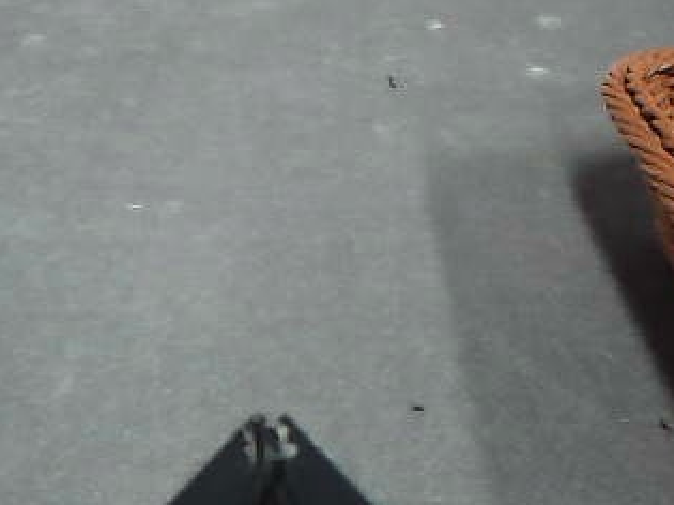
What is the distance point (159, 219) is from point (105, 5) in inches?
10.43

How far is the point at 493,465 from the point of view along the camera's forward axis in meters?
0.287

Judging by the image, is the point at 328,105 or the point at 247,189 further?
the point at 328,105

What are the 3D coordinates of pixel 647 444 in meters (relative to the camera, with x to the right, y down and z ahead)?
(0.091, 0.056, 0.294)

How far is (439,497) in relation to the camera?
0.906 ft

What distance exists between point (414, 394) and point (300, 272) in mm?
76

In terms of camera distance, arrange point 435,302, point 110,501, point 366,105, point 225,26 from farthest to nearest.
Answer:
1. point 225,26
2. point 366,105
3. point 435,302
4. point 110,501

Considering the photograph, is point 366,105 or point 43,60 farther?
point 43,60

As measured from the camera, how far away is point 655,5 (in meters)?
0.591

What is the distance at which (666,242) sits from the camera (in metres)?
0.346

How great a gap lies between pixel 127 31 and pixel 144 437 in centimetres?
34.1

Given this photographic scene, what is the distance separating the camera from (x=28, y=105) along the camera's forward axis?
1.589 ft

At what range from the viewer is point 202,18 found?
23.05 inches

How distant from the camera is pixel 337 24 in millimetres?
575

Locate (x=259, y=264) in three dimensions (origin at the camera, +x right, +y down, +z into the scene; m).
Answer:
(-0.029, 0.005, 0.369)

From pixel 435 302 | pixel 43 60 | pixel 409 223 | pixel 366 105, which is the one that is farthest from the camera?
pixel 43 60

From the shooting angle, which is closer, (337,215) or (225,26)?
(337,215)

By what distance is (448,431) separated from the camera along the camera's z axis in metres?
0.297

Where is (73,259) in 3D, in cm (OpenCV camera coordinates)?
(-10.2, 0.3, 37.1)

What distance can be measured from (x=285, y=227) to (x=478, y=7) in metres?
0.269

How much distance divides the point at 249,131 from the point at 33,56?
16.0cm

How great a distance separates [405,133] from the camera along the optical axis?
459 millimetres
